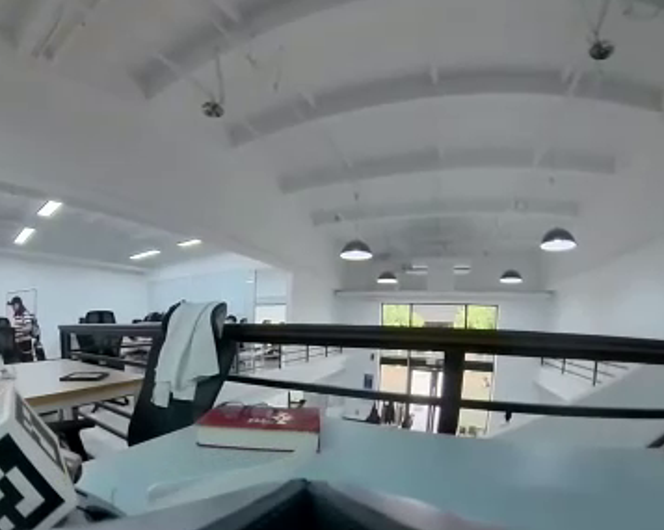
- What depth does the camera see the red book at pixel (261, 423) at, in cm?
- ~52.3 cm
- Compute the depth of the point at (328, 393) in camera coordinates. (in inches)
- ~36.5 in
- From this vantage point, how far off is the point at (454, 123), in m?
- ~3.795 m
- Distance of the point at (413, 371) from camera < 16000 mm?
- Yes
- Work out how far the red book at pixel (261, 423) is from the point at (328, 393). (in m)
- ~0.445 m
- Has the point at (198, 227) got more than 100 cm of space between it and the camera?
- Yes
